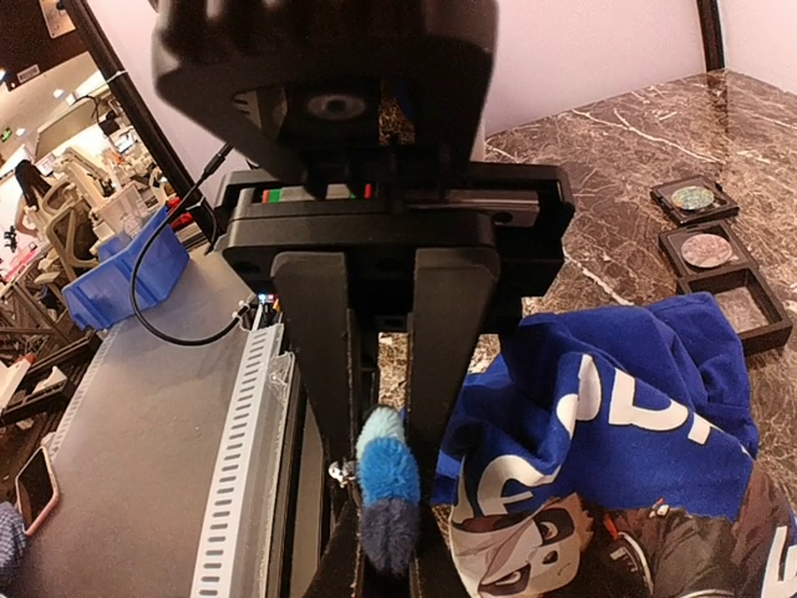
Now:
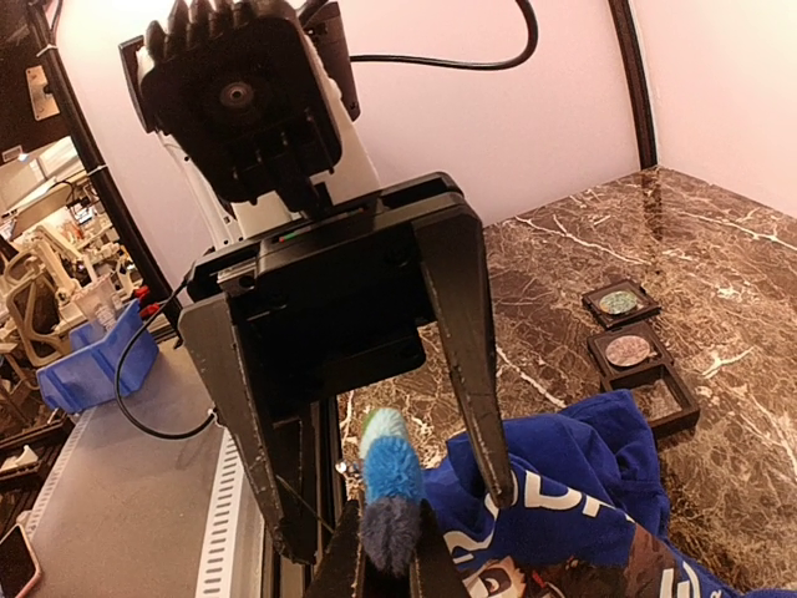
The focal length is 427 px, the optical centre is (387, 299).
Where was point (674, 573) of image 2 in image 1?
[787, 533]
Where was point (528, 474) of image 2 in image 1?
[618, 373]
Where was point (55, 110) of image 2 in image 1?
[71, 26]
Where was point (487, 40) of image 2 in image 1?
out of view
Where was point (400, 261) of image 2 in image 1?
moved
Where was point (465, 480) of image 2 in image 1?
[528, 383]
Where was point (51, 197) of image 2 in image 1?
[74, 113]
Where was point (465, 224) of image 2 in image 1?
moved
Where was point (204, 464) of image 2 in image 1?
[225, 371]
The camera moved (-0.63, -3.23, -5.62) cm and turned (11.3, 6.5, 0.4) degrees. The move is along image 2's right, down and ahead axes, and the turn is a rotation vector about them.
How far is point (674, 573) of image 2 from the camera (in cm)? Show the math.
Match in image 1: (787, 533)
Lens distortion: too large to triangulate
Estimated depth ≈ 13.9 cm
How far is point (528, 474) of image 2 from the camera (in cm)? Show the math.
Match in image 1: (618, 373)
Lens distortion: too large to triangulate
Estimated depth ≈ 16.8 cm
